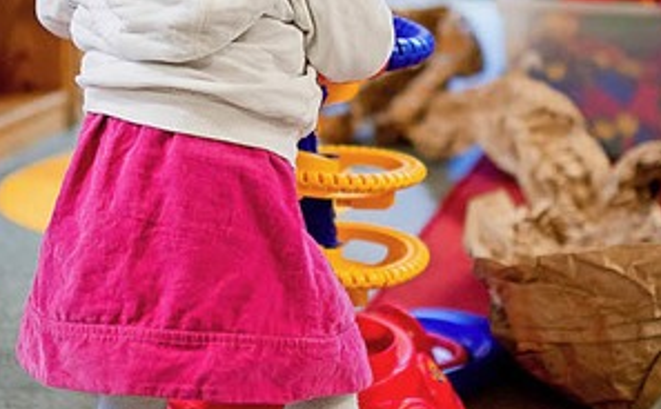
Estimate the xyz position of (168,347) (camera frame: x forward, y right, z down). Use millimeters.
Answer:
(838, -113, 99)

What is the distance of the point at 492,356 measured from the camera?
1.34m

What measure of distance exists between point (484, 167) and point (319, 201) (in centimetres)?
110

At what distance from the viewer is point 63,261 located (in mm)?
881

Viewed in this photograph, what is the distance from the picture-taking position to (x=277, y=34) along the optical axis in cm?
85

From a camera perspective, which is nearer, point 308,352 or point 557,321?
point 308,352

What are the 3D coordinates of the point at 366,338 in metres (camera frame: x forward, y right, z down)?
(1.13, 0.03, 0.13)

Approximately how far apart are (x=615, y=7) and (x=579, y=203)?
471 millimetres

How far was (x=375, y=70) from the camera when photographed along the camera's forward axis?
0.90 metres

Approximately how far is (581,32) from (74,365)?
1.45m

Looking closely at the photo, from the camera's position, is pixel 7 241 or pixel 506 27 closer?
pixel 7 241

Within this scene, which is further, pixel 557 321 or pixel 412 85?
pixel 412 85

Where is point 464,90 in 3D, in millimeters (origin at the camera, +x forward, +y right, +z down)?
(2292, 262, -225)

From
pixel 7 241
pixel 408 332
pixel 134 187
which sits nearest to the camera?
pixel 134 187

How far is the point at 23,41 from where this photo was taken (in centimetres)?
240

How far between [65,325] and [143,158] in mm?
133

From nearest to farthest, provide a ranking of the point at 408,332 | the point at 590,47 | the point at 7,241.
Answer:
the point at 408,332 → the point at 7,241 → the point at 590,47

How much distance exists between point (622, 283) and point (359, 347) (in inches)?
16.0

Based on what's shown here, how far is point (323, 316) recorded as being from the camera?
0.87 meters

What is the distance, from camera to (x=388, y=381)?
3.49 feet

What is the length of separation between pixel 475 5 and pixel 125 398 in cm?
342

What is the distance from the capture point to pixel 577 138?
1903 mm

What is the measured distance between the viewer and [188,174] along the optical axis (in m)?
0.83
